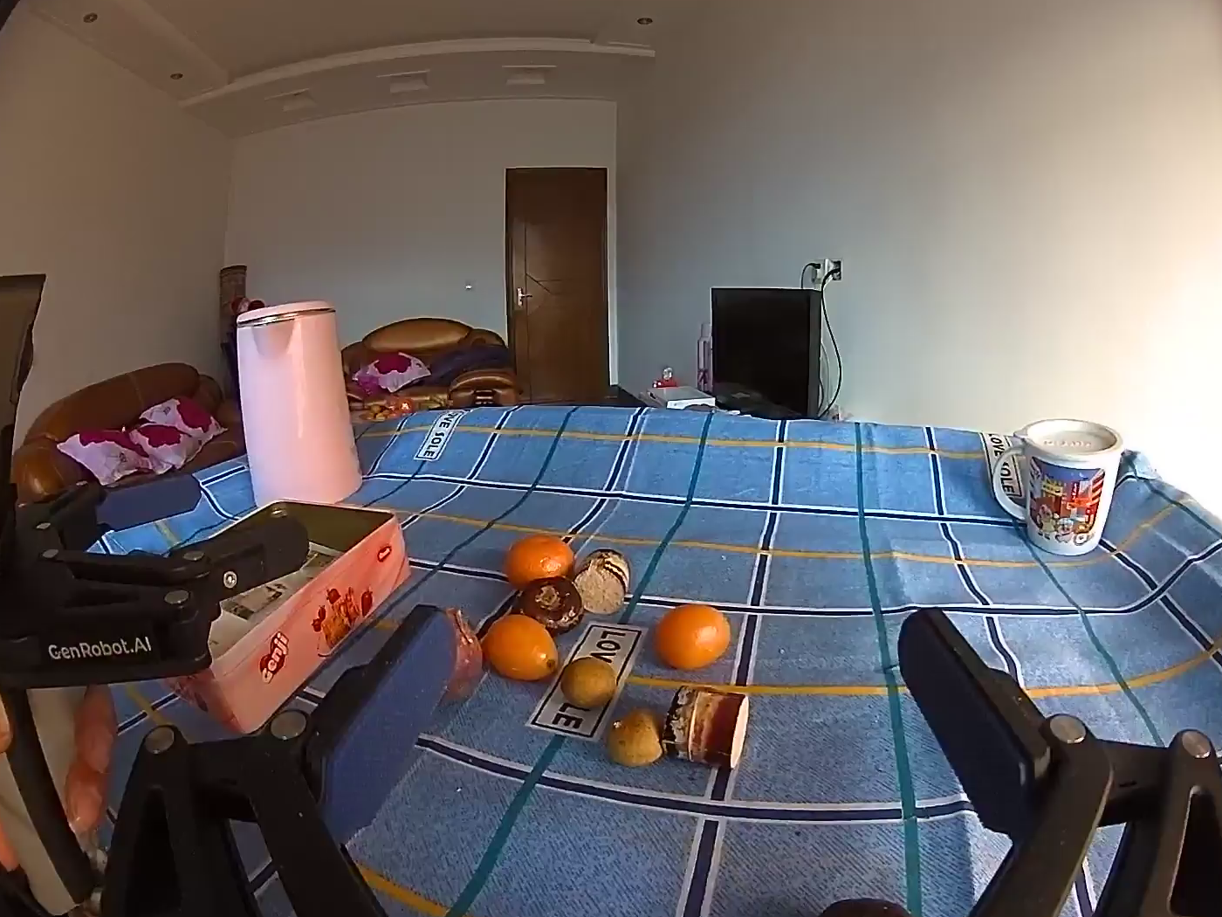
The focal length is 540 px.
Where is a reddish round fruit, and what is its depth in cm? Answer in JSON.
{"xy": [536, 557], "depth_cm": 33.6}
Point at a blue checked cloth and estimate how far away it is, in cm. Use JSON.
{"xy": [521, 857], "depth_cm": 15.6}
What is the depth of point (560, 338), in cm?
454.6
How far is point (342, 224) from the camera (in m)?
3.48
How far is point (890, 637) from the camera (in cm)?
28.5
